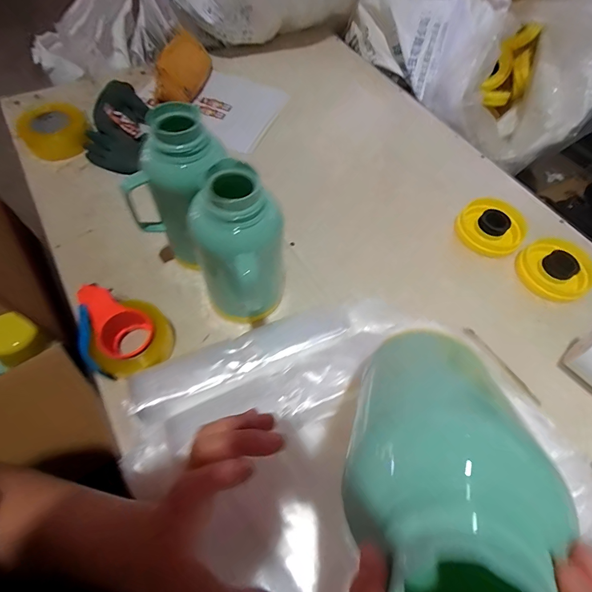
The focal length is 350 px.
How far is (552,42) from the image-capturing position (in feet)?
3.62

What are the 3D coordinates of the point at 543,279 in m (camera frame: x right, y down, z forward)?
(0.483, -0.033, 0.684)

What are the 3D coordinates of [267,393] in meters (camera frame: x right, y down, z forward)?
(-0.039, 0.135, 0.485)

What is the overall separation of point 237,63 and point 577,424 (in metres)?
1.19

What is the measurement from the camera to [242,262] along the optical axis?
17.91 inches

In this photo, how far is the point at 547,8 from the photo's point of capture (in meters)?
1.06

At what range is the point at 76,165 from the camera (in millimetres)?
786

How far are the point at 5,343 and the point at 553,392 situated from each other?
35.16 inches

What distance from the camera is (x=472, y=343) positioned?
562 mm

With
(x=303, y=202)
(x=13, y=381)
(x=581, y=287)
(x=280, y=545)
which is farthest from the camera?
(x=303, y=202)

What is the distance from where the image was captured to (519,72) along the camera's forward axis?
119.2 cm

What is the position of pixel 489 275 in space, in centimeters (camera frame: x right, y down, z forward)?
(38.0, -3.9, 69.0)

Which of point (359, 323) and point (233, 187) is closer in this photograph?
point (233, 187)

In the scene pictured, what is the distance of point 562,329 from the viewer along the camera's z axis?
645mm

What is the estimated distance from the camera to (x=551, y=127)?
1037mm

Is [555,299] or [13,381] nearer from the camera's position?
[13,381]

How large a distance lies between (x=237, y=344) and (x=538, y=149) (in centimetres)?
103.8

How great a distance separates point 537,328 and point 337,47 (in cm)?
100.4

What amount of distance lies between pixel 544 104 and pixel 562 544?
1353 millimetres

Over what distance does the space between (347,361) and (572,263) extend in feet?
1.65

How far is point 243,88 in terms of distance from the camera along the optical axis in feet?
2.96

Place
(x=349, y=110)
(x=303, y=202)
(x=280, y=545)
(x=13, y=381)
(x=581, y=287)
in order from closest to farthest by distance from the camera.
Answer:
(x=280, y=545) < (x=13, y=381) < (x=581, y=287) < (x=303, y=202) < (x=349, y=110)
